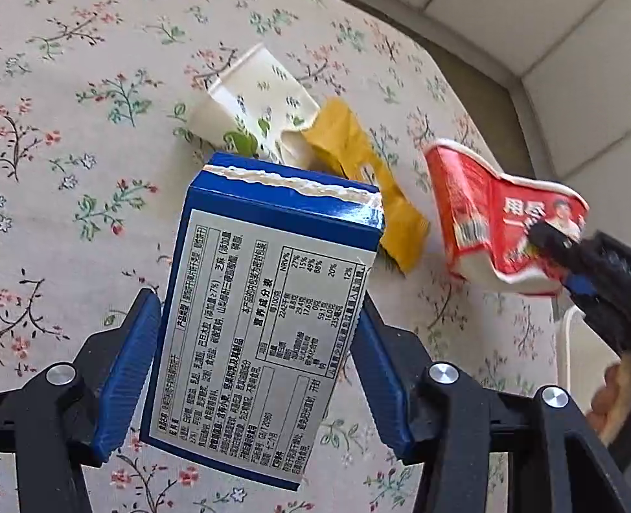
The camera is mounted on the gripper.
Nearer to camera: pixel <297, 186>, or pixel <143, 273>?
pixel <297, 186>
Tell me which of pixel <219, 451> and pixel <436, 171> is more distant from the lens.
pixel <436, 171>
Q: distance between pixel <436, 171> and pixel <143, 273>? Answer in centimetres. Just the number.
20.9
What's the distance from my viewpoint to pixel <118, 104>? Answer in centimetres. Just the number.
22.8
